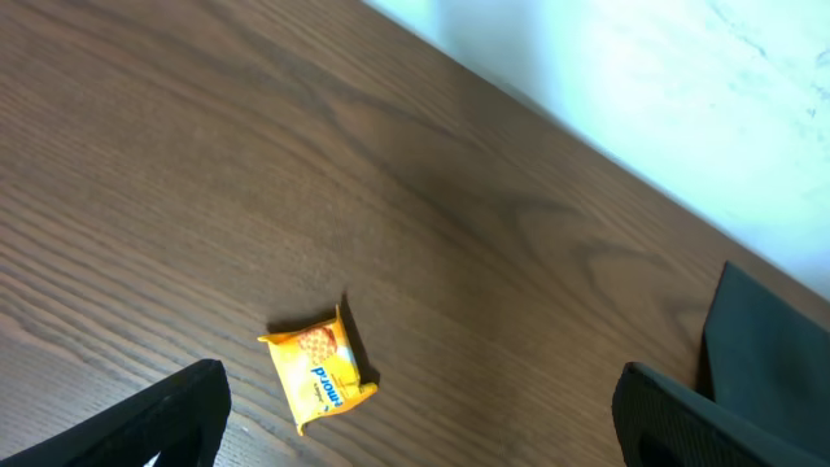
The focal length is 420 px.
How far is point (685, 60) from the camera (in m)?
0.32
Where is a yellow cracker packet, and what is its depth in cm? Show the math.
Position in the image: (313, 356)
Edges: (303, 329), (339, 413)
Size in the image = √((339 - 303)² + (413 - 329)²) = 91 px
True size ≈ 6.6 cm
Distance from the camera = focal length · true size / size in the image = 420 · 6.6 / 91 = 30.5 cm
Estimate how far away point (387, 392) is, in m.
0.33
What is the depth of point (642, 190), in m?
0.42
